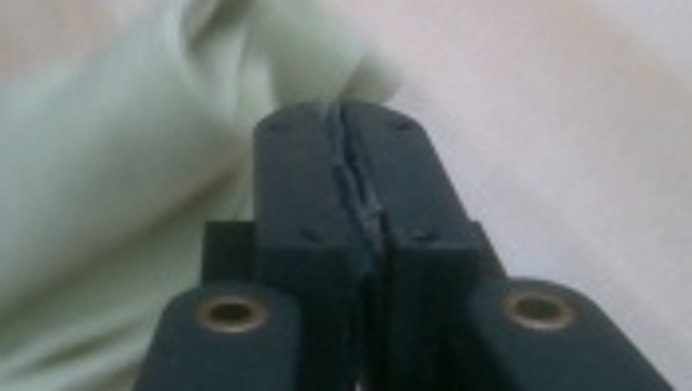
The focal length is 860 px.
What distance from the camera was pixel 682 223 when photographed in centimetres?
15.3

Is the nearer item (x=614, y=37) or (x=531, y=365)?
(x=531, y=365)

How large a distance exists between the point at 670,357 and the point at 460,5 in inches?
3.08

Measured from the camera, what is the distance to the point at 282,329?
6.3 centimetres

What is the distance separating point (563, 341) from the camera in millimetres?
64

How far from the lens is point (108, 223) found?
11.7cm

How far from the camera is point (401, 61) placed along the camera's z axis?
17.3 cm

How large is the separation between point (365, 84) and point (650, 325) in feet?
0.21

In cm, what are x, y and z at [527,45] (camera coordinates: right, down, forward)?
(3.5, -3.0, 17.3)

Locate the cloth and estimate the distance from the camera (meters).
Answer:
(92, 175), 0.119 meters

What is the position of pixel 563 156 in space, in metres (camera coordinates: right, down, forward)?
(0.039, -0.007, 0.160)

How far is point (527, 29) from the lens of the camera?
17.5 cm

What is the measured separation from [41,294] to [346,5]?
94 mm

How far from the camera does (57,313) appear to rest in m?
0.12

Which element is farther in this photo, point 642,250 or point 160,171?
point 642,250

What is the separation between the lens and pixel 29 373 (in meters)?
0.11

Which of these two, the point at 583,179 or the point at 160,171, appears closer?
the point at 160,171
